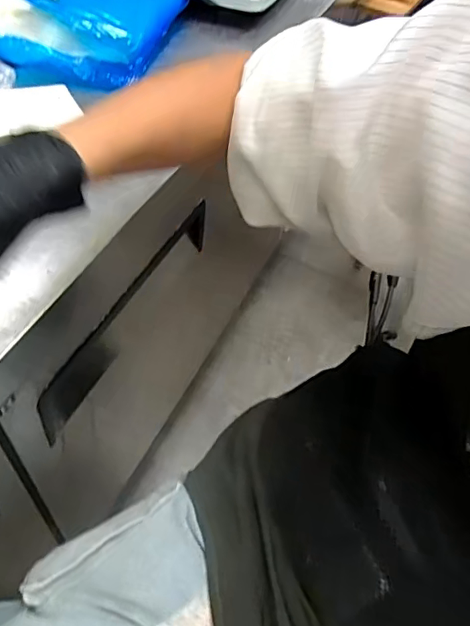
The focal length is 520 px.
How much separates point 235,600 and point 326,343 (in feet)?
2.803

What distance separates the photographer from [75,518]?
0.944 meters

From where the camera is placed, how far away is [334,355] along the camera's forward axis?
4.144 feet

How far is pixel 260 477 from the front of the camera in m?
0.474

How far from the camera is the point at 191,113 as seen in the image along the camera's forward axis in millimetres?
333

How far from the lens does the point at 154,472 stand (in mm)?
1080

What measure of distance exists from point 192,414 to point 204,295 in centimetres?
26.2

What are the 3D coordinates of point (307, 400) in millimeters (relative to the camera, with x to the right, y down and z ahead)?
(58, 74, 490)

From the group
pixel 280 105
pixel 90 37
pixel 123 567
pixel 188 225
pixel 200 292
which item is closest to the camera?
pixel 280 105

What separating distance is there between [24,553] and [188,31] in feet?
3.040

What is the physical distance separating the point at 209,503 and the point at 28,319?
0.731 feet

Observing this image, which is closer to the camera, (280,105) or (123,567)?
(280,105)

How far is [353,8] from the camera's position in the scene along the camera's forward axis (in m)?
0.901

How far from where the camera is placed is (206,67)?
13.59 inches

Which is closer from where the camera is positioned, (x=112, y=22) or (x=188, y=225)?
(x=112, y=22)

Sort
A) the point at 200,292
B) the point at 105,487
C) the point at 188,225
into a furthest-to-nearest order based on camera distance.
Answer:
1. the point at 200,292
2. the point at 105,487
3. the point at 188,225

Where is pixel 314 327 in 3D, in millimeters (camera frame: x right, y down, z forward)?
(169, 24, 1262)

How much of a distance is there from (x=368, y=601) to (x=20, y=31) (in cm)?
63.4

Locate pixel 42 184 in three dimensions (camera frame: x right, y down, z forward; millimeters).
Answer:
(-101, -68, 255)

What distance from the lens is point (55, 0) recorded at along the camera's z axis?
522mm

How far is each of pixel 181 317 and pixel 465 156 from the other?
954mm

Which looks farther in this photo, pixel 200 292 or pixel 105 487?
pixel 200 292

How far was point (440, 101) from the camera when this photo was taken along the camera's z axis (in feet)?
0.837
